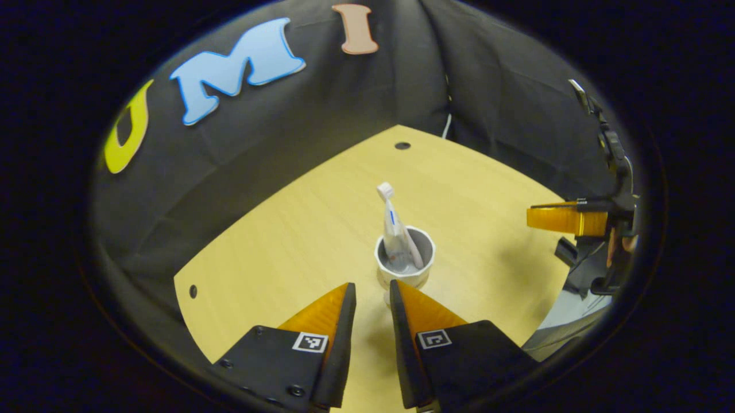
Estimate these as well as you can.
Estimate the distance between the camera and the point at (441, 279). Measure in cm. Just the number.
28.8
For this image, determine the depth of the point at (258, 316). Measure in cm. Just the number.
27.6
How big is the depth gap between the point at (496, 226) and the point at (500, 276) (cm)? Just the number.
6.6
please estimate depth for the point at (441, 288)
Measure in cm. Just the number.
27.7
